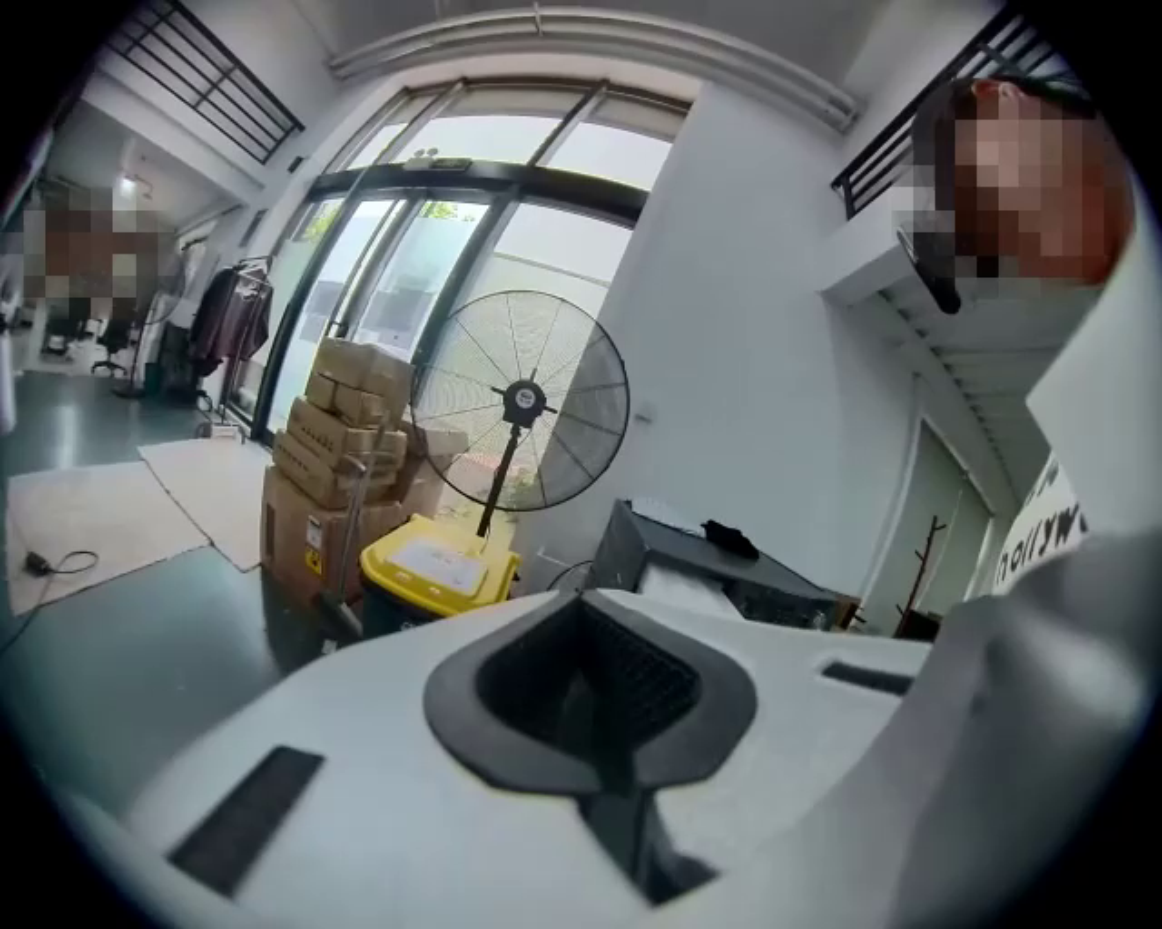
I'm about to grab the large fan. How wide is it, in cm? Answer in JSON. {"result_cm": 66}
